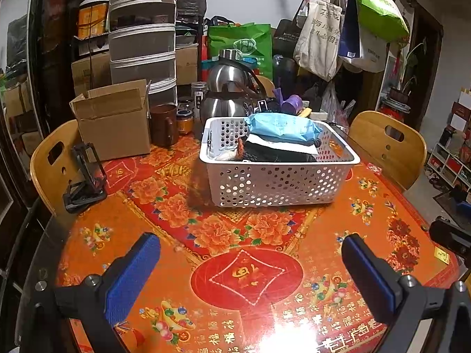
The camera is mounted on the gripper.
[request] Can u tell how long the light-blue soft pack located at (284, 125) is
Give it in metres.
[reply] 0.140 metres
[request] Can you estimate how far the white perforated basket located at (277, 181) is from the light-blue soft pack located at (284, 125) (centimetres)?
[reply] 11.1 centimetres
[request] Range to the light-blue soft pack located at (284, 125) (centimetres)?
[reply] 40.2 centimetres
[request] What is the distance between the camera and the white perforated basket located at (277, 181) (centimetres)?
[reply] 38.2 centimetres
